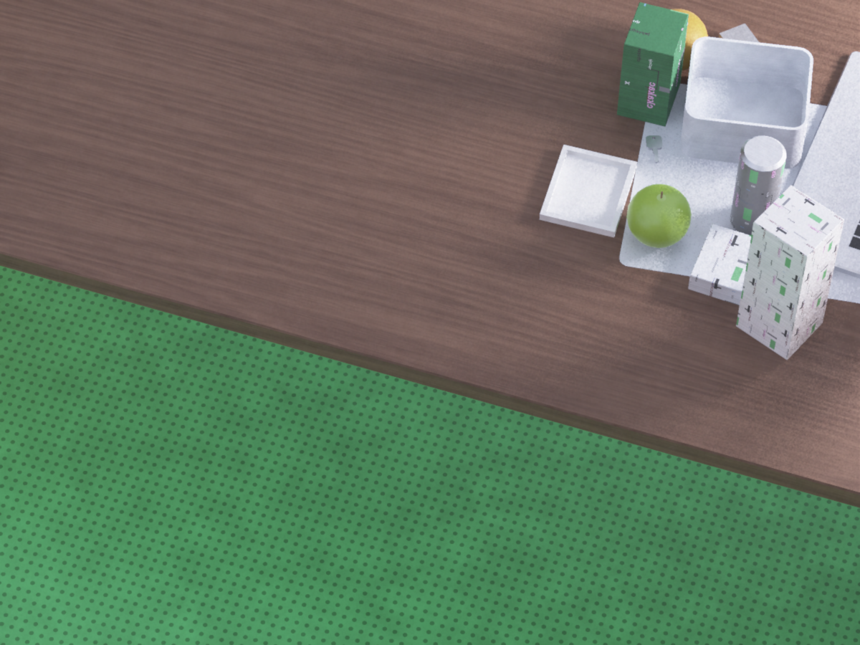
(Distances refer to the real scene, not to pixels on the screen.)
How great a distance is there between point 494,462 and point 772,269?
3.027 ft

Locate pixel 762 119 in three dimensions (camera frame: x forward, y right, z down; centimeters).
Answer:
(356.4, 40.7, -24.9)

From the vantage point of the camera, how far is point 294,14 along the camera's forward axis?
12.002 feet

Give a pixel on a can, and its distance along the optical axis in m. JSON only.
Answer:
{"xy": [757, 180], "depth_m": 3.371}

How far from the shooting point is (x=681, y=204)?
341.1 centimetres

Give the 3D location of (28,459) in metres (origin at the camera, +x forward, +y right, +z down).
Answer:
(4.090, -0.564, 0.193)

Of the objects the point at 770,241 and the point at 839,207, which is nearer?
the point at 770,241

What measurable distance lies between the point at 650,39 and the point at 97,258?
2.315 ft

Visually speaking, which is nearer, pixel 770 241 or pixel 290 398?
pixel 770 241

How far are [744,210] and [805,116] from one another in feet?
0.497

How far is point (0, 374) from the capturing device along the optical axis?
417.3 centimetres

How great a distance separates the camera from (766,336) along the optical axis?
11.014ft

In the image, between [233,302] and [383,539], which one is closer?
[233,302]

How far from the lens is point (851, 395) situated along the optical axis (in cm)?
333.4

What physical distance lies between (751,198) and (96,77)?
826mm

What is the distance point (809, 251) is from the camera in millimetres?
3202

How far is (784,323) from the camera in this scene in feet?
10.874

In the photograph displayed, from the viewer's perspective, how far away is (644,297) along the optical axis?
3.410 metres
